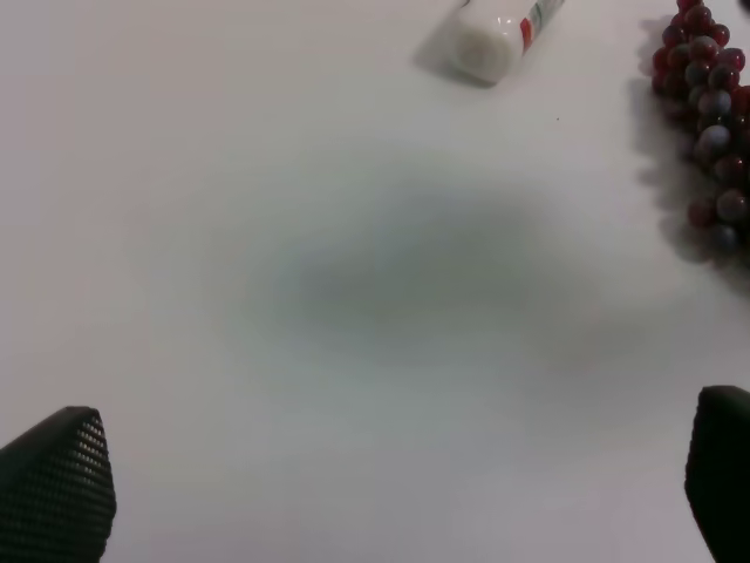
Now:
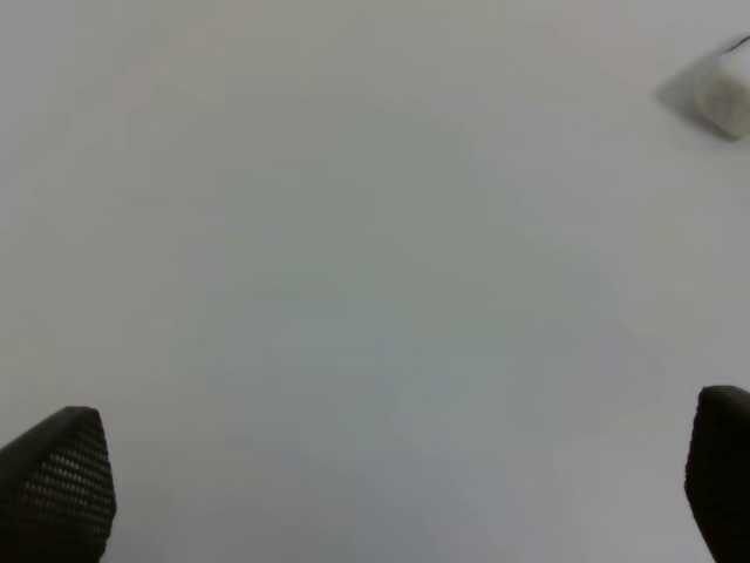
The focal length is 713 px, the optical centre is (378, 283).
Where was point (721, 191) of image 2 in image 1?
[491, 134]
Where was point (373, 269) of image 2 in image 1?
[185, 293]
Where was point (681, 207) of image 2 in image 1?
[460, 157]
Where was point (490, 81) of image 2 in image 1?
[255, 80]
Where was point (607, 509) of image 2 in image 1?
[464, 451]
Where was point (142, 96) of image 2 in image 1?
out of view
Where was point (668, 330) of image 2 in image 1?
[477, 272]
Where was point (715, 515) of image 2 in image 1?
on the gripper
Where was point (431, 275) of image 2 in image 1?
[247, 282]
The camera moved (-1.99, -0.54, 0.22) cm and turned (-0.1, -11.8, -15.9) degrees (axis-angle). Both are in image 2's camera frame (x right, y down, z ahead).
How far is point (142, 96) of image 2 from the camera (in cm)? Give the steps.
Same point in image 1: out of view, so can't triangulate
Depth by eye ≈ 49.8 cm
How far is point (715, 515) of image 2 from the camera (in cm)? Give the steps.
Same point in image 1: it moves with the camera, so can't triangulate
Depth by eye ≈ 11.2 cm
